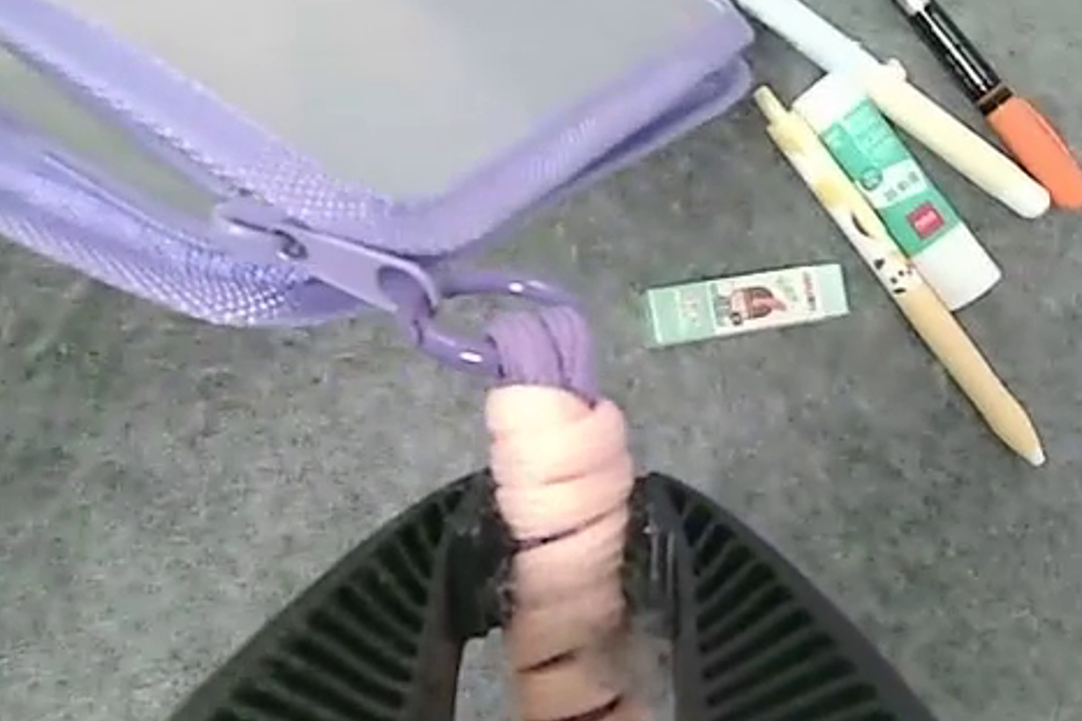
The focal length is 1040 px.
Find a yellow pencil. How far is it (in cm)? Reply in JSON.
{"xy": [925, 311], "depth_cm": 31.3}
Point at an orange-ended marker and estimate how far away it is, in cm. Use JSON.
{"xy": [1027, 133], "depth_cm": 32.4}
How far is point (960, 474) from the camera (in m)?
0.31
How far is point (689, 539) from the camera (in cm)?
12.3
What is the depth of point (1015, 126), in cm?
32.4
